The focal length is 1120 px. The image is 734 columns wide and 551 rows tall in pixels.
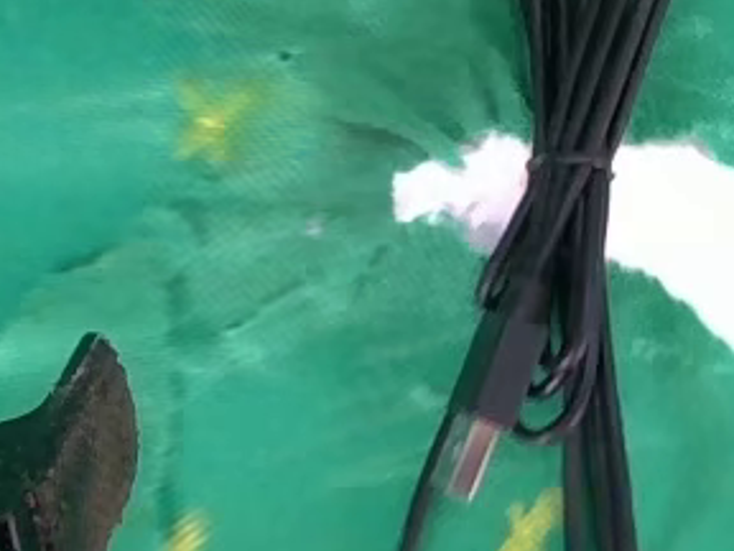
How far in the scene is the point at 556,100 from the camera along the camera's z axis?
0.179 meters

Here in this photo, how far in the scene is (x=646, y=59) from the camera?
180mm

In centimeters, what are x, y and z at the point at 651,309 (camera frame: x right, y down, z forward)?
(4.9, 0.6, 18.9)

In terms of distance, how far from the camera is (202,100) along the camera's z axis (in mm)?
175

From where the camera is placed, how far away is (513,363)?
0.179 metres

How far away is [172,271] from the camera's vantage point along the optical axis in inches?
6.98

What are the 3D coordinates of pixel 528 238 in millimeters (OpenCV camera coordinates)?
(26, -6, 179)

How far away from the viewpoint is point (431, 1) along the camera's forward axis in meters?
0.179

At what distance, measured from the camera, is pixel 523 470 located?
0.185 m

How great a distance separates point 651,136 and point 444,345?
52 millimetres

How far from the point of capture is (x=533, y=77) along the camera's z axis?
181 millimetres

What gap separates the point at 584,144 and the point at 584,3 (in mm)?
23

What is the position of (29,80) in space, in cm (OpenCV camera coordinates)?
(-5.1, -3.0, 17.2)

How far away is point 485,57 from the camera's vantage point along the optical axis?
18.1 centimetres

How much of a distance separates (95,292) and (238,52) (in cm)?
4.4
